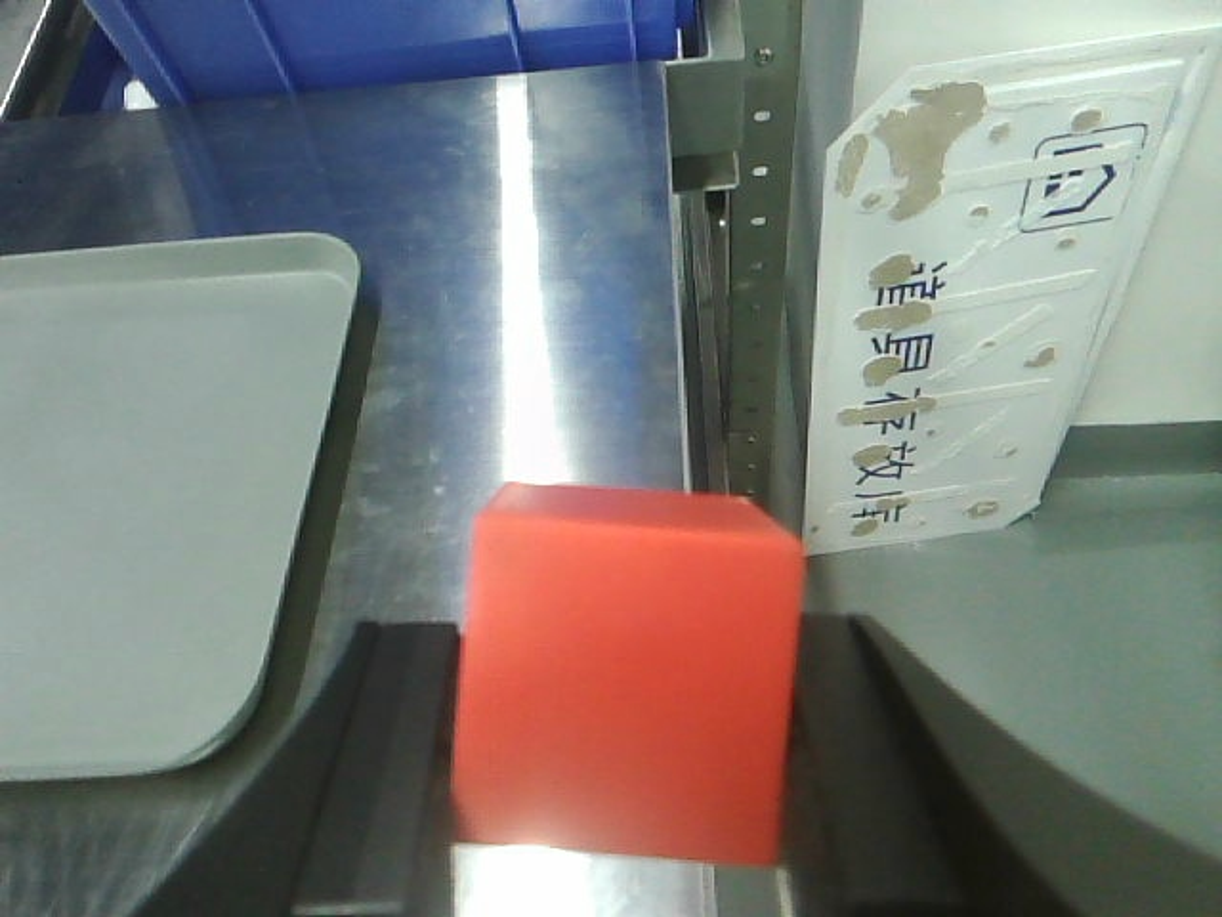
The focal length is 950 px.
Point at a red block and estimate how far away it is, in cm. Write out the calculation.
Position in the image: (629, 652)
Endpoints: (461, 657), (792, 685)
Apparent span = √((792 - 461)² + (685 - 657)²) = 332 px
Actual span ≈ 3.3 cm
Distance from the camera = focal length · actual span / apparent span = 950 · 3.3 / 332 = 9.4 cm
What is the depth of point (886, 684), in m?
0.097
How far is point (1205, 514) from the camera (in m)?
1.155
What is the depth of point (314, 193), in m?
0.472
